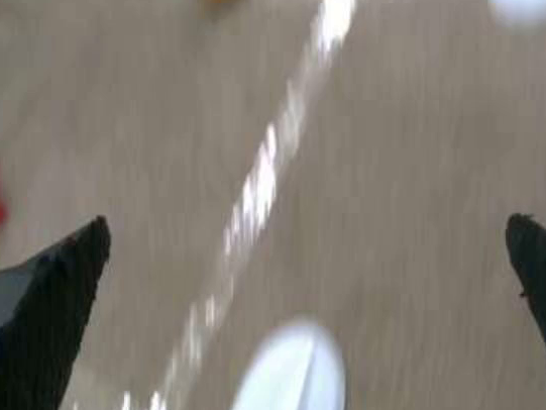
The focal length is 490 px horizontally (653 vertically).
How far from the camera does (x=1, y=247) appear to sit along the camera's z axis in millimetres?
859

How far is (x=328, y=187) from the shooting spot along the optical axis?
580 millimetres

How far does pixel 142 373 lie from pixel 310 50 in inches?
15.97

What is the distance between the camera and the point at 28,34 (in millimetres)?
1302

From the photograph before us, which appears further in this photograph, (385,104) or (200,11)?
(200,11)

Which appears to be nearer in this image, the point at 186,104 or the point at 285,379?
the point at 285,379

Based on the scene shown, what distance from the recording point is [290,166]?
62.6 cm

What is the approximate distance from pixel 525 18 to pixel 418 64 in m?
0.120

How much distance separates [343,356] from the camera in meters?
0.469

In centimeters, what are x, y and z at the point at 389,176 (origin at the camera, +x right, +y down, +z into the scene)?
(12.9, -2.4, 54.6)

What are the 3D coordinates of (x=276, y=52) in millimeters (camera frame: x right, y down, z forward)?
(6, -174, 754)

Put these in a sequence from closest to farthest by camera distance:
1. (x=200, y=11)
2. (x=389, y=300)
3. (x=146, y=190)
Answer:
(x=389, y=300)
(x=146, y=190)
(x=200, y=11)

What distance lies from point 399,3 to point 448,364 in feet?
1.309

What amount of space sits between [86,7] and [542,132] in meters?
1.056

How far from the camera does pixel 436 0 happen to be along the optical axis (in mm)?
646

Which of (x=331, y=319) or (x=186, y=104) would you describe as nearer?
(x=331, y=319)

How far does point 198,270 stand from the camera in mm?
613

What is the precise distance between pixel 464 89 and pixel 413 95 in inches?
2.28

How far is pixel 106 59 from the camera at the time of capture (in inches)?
40.06

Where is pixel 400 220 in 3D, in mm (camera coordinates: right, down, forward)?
(133, 12, 513)

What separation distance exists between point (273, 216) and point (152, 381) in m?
0.203

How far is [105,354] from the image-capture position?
61.7 cm

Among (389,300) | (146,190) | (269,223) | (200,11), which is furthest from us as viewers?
(200,11)
